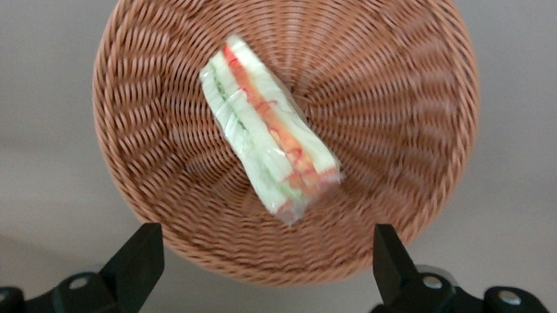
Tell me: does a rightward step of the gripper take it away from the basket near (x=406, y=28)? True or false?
False

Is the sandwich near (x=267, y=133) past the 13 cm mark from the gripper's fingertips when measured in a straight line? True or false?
False

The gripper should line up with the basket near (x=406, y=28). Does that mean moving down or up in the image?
Up

